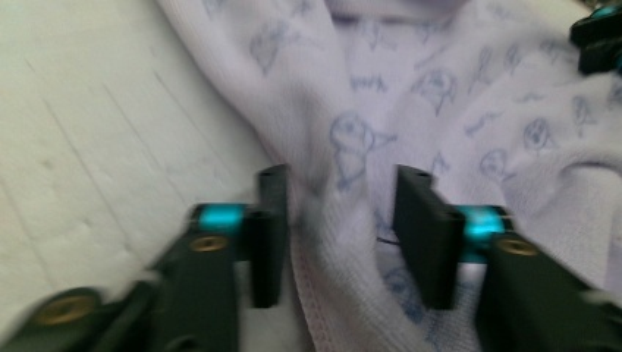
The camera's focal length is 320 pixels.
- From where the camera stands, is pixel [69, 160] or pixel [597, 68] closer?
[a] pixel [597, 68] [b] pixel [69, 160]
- [b]
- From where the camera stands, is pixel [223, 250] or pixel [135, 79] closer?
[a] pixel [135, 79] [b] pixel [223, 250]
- [b]
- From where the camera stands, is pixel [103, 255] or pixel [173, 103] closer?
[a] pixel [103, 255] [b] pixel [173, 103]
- [a]
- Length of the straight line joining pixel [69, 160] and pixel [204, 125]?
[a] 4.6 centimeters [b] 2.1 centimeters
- [a]
